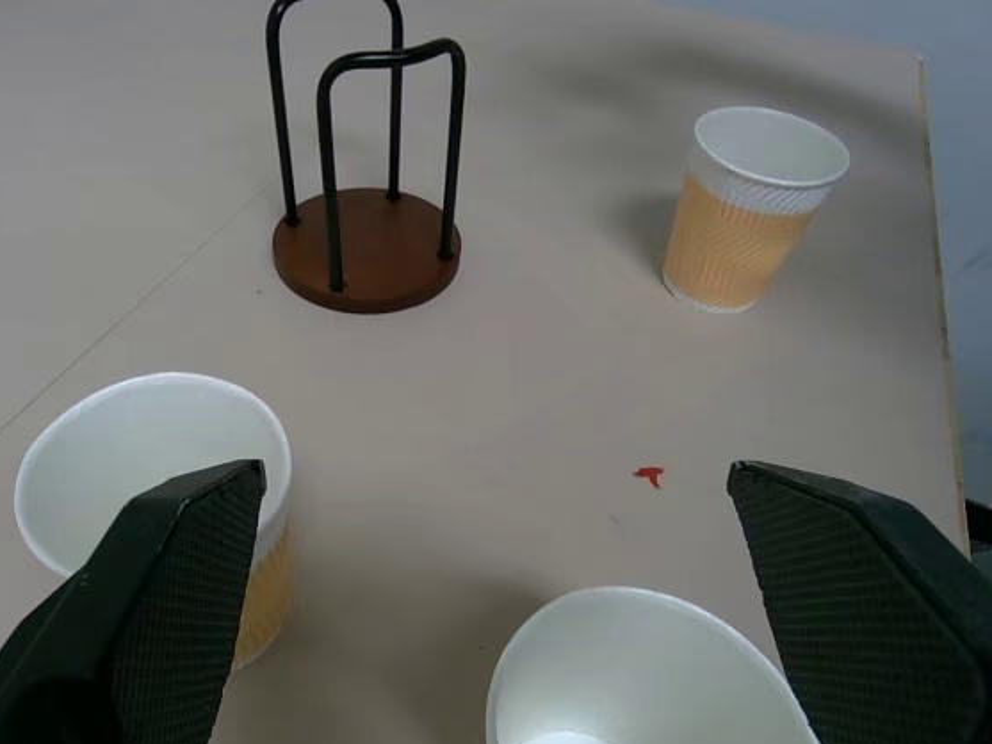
In the real world, how long is the cup at (736, 196)? Roughly is fine.
Answer:
100 millimetres.
From this photo, how wide is the cup at (736, 196)? Roughly is fine.
Answer:
60 millimetres.
how far away is the cup at (736, 196) from the camera in this shot
Roughly is fine.
Answer:
323 millimetres.
